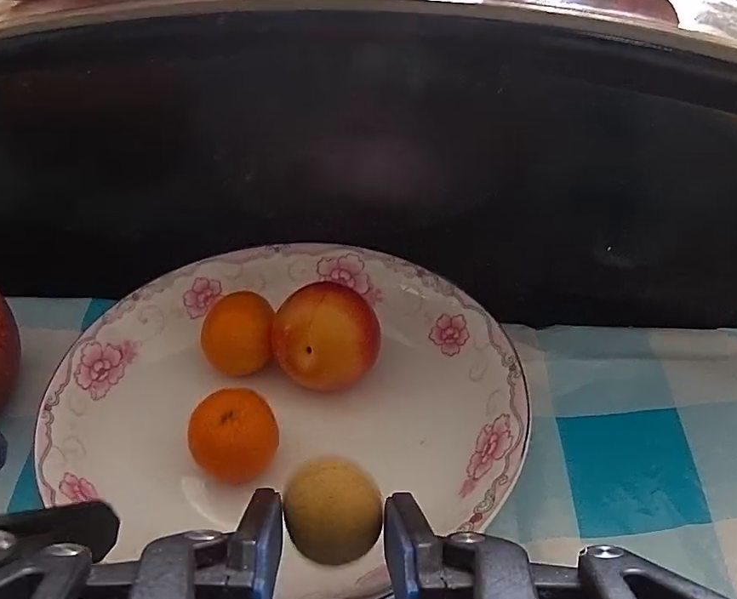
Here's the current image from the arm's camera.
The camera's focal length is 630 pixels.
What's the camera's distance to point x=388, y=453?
Approximately 233 mm.
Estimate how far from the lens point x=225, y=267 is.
It's about 285 mm away.
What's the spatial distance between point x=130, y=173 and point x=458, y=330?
Somewhere around 163 mm.
